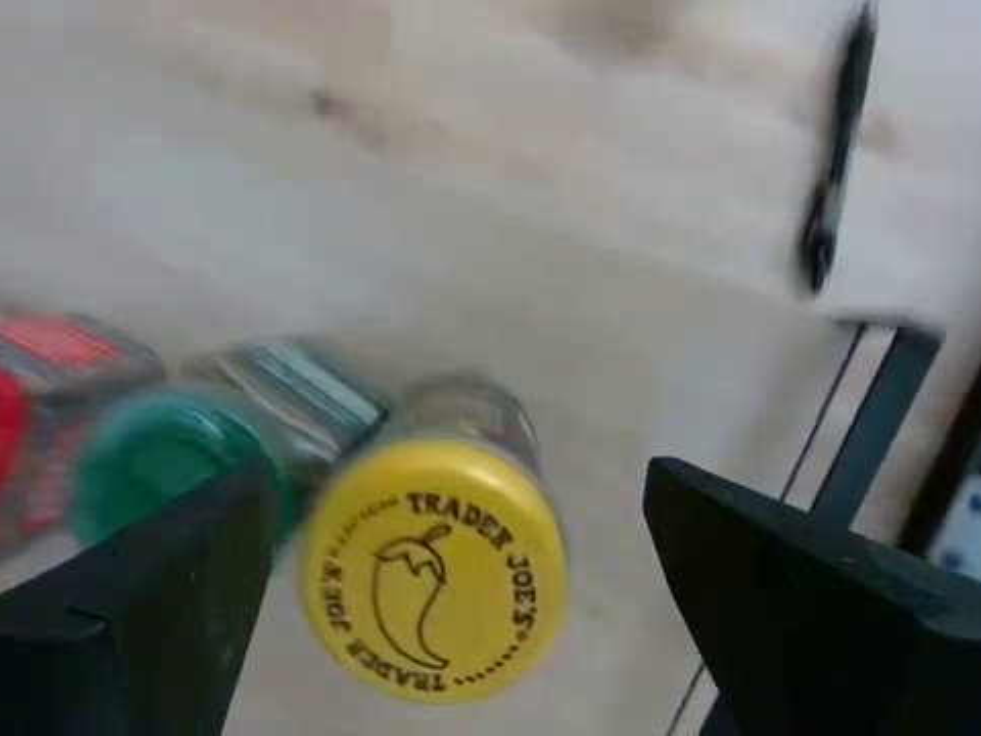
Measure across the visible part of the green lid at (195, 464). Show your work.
Actual span ≈ 4.2 cm
Edge pixels: (78, 464), (287, 464)
Span in the image = 287 − 78 = 209 px
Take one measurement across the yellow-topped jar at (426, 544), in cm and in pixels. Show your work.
Actual span ≈ 4.6 cm
Edge pixels: (304, 576), (551, 513)
Span in the image = √((551 − 304)² + (576 − 513)²) = 255 px
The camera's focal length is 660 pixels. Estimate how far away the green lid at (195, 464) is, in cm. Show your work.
Depth = focal length × actual span ÷ span in the image = 660 × 4.2 ÷ 209 = 13.3 cm
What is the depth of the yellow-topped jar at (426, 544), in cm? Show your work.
Depth = focal length × actual span ÷ span in the image = 660 × 4.6 ÷ 255 = 11.9 cm
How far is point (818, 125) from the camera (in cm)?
33.4
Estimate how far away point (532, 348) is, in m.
0.219
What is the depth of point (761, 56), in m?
0.333
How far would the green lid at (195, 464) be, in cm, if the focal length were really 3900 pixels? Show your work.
Depth = focal length × actual span ÷ span in the image = 3900 × 4.2 ÷ 209 = 78.4 cm
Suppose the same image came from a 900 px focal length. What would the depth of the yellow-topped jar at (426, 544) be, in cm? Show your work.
Depth = focal length × actual span ÷ span in the image = 900 × 4.6 ÷ 255 = 16.2 cm
